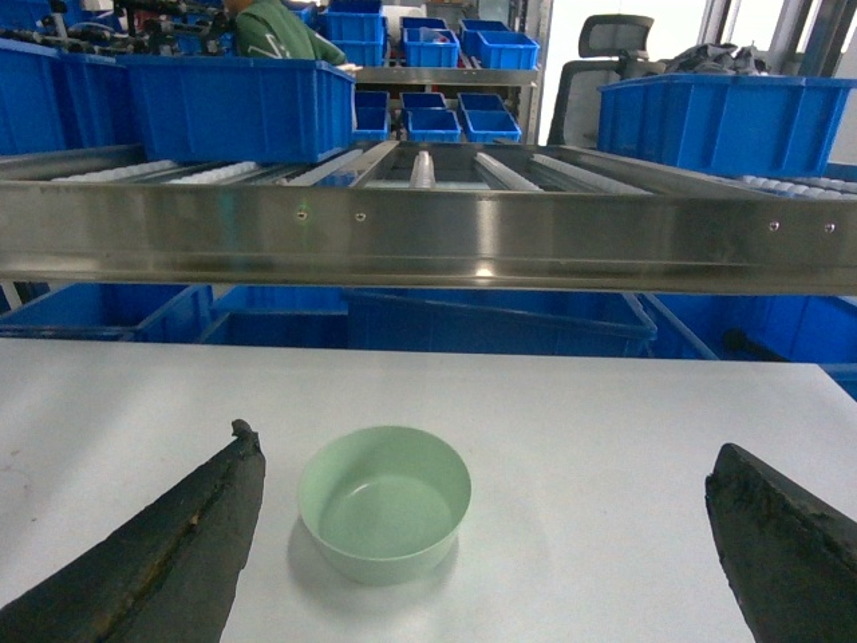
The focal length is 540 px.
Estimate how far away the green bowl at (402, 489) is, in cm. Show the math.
Real size ~ 11.9 cm
Edges: (321, 550), (454, 451)
Apparent size = sqrt((454 - 321)**2 + (550 - 451)**2) = 166 px
Depth = focal length * real size / apparent size = 540 * 11.9 / 166 = 38.7 cm
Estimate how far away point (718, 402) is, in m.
0.544
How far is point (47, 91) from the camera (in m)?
0.842
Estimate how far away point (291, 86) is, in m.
0.918
